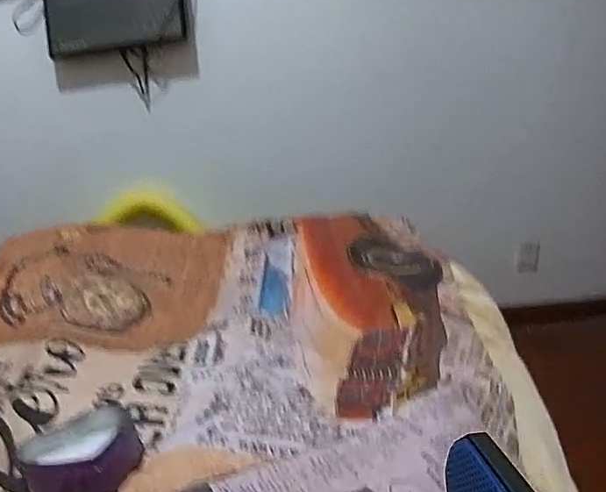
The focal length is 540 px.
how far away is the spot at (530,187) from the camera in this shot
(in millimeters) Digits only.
1649
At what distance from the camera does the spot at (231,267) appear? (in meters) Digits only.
0.888
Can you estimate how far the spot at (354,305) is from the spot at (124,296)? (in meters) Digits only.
0.332
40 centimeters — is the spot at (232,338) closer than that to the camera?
Nope
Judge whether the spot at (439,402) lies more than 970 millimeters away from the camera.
Nope
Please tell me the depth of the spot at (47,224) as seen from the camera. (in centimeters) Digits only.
155.0
